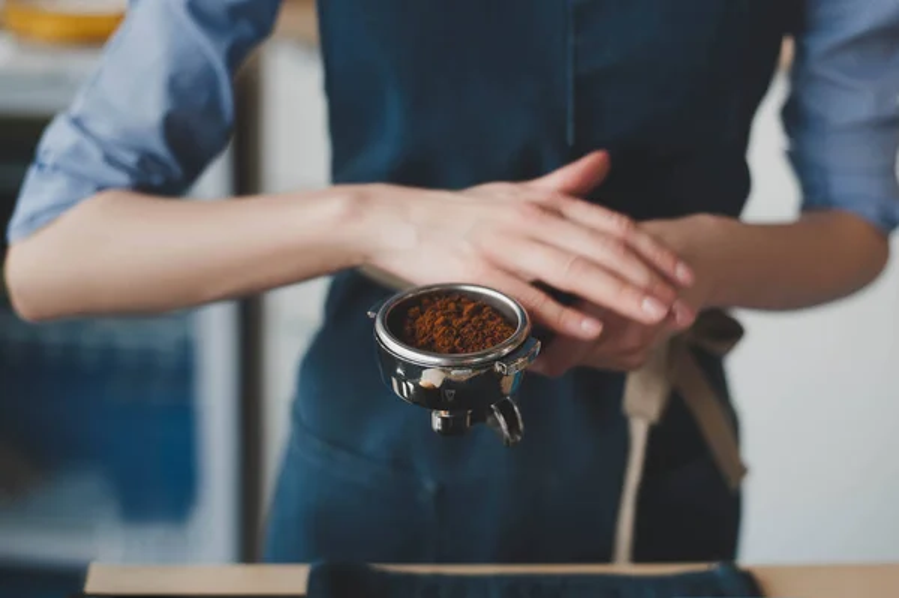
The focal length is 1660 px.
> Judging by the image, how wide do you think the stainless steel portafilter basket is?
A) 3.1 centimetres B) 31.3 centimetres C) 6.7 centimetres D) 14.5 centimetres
C) 6.7 centimetres
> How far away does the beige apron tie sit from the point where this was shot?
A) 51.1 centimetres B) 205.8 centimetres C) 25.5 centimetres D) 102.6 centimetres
D) 102.6 centimetres
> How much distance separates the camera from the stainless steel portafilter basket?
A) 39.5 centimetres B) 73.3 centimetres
B) 73.3 centimetres
